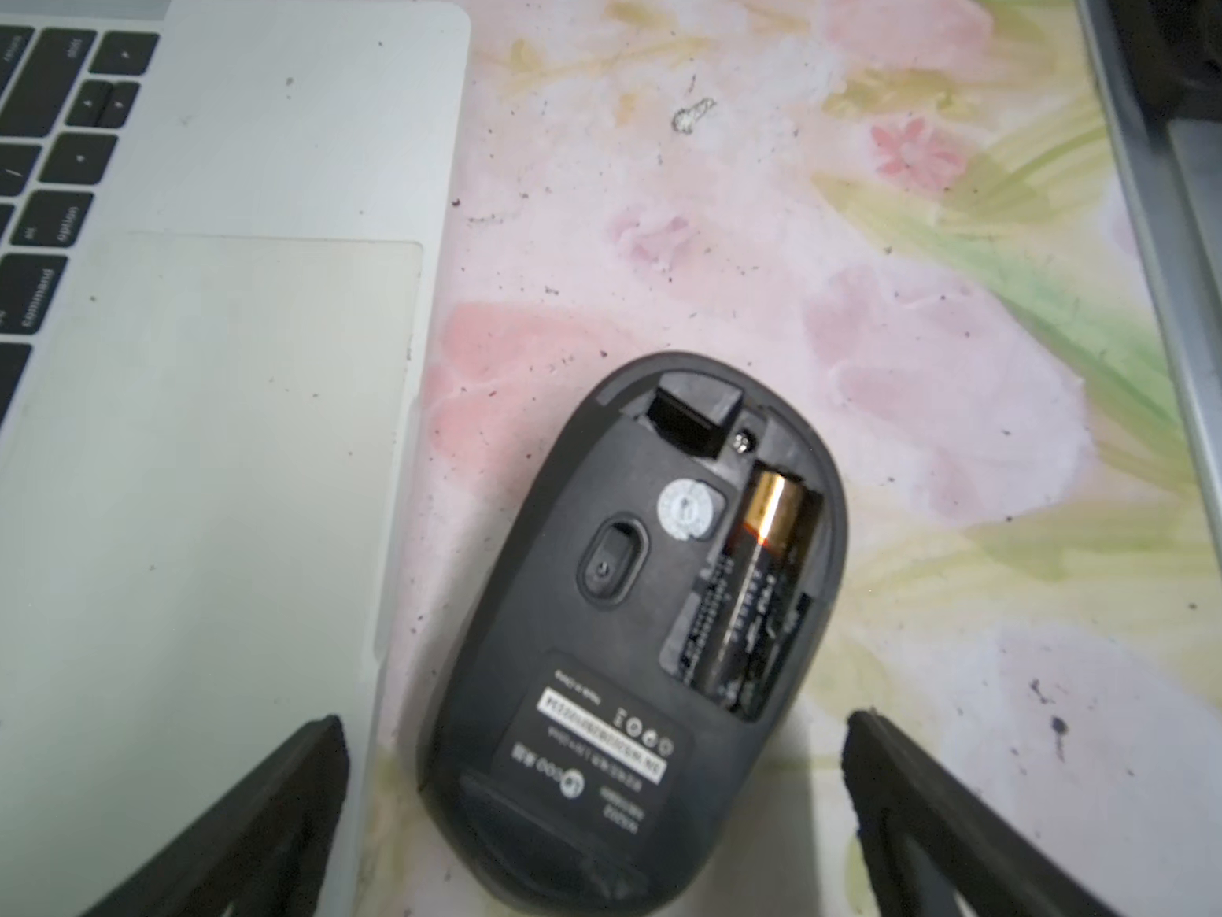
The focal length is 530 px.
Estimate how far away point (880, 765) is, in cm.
8.8
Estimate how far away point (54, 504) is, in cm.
11.4
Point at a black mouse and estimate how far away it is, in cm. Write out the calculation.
Location: (626, 602)
Opposite edges: (491, 572), (784, 714)
Apparent size = sqrt((784 - 491)^2 + (714 - 572)^2) = 326 px
Actual size: about 5.5 cm
Depth = focal length * actual size / apparent size = 530 * 5.5 / 326 = 8.9 cm
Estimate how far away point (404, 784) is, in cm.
10.6
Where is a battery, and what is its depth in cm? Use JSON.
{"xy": [757, 578], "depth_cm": 9.3}
